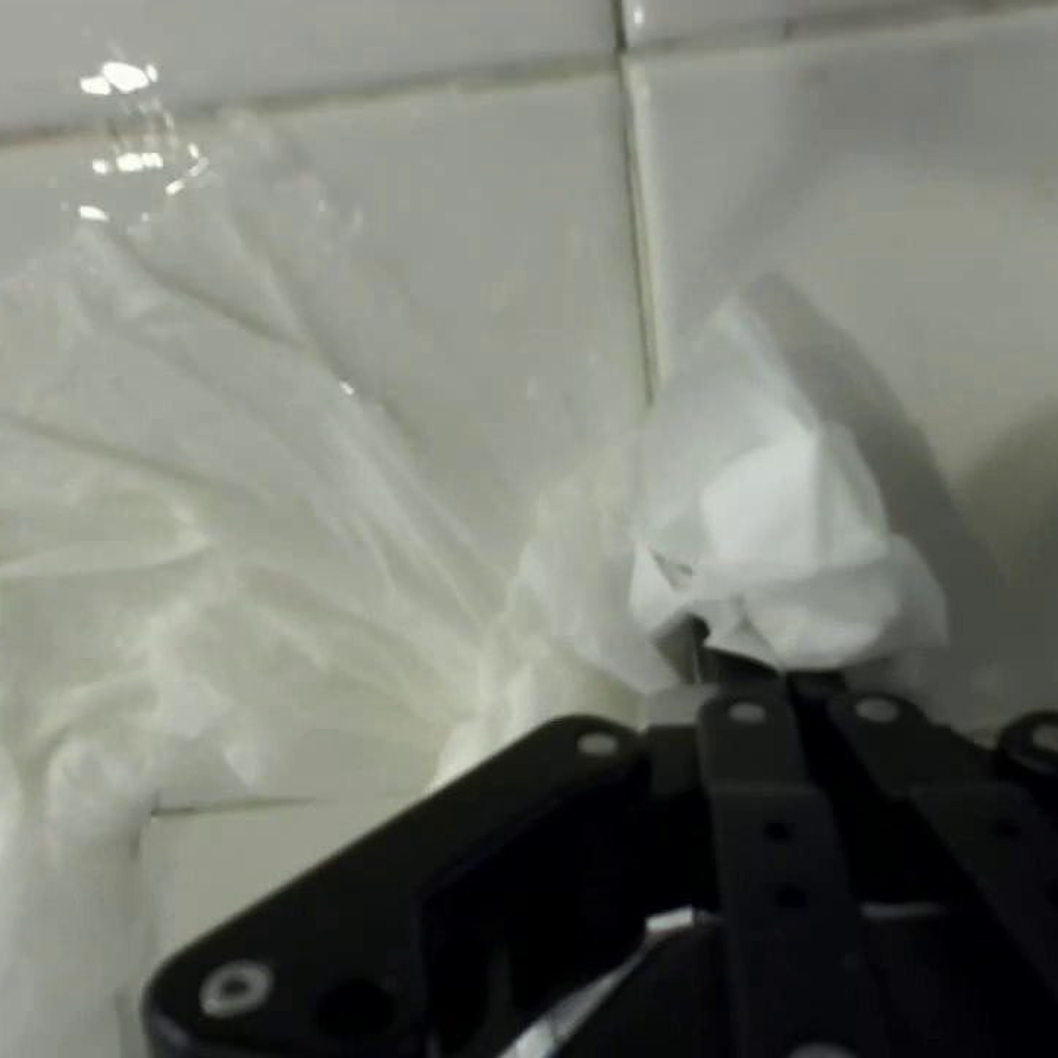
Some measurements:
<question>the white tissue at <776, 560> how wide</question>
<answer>Around 0.038 m.</answer>
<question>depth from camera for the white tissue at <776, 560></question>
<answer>Around 0.143 m.</answer>
